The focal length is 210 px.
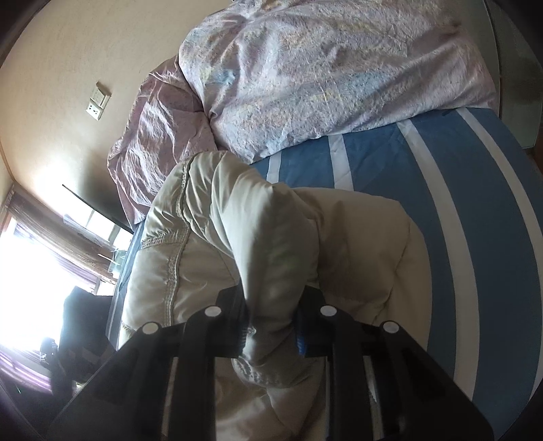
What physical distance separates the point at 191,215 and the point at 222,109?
1.143 ft

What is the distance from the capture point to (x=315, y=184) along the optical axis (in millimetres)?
315

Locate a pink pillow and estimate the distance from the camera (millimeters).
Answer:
[160, 135], 448 millimeters

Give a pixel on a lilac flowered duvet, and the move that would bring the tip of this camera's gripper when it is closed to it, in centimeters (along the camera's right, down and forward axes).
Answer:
(339, 67), offset (9.6, -25.3, 9.3)

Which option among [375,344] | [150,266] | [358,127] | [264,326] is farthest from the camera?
[358,127]

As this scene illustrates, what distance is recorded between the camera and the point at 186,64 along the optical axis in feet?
1.003

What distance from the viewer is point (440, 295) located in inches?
5.64

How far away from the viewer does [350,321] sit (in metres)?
0.068

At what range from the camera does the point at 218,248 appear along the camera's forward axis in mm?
127

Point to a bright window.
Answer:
(33, 271)

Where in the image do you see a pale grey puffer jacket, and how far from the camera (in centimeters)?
[264, 237], 8.0 centimeters

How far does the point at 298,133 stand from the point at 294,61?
0.424 ft

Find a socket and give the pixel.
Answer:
(98, 101)

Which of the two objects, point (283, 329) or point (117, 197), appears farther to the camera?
point (117, 197)

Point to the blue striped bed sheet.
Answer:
[475, 204]

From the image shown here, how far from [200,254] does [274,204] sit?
0.077m

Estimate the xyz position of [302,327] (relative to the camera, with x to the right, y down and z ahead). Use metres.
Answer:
(0.012, 0.040, 0.070)

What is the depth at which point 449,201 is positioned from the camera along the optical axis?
0.583 ft

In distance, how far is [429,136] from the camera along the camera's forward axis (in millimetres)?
228

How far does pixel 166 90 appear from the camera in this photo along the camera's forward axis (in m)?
0.373

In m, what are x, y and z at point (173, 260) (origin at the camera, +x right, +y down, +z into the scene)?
(-0.068, 0.028, 0.133)

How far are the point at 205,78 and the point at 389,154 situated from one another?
351 millimetres

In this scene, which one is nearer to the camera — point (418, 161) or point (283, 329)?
point (283, 329)
